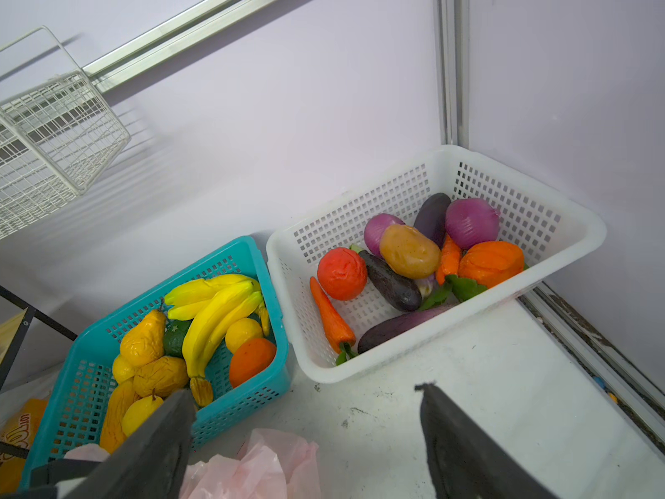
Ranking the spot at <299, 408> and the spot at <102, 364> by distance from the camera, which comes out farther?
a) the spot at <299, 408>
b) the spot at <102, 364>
b)
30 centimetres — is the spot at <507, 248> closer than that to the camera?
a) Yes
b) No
b)
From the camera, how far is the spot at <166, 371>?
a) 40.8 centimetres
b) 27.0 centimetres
a)
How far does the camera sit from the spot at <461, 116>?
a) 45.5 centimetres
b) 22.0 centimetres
a)
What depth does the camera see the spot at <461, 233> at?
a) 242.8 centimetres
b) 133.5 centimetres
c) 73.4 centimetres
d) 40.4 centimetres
d)
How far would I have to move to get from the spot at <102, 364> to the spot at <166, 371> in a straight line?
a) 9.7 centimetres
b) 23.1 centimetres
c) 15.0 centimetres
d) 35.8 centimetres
c)
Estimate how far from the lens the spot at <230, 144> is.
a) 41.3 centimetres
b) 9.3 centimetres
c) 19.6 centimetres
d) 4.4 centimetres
a)
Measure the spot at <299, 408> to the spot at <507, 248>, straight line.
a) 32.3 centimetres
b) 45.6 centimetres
a)
